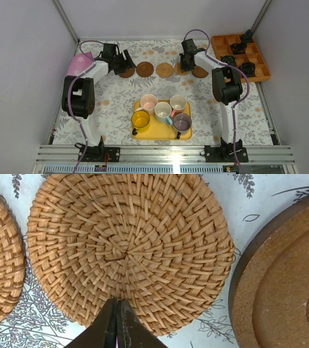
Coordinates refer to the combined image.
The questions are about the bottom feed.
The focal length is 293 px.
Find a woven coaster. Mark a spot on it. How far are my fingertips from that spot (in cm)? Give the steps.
Where the fingertips would meet: pixel (117, 305), depth: about 14.9 cm
Woven coaster: pixel (130, 236), depth: about 13.6 cm
Forward = object depth - fingertip depth = 13.6 - 14.9 = -1.3 cm
Right of the fingertips: about 0.6 cm
Down from the fingertips: about -3.4 cm
Straight-line distance = sqrt(forward^2 + right^2 + down^2) = sqrt((-1.3)^2 + 0.6^2 + (-3.4)^2) = 3.7 cm
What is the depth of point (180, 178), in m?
0.124
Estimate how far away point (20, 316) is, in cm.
17.2
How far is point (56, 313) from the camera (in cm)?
16.7
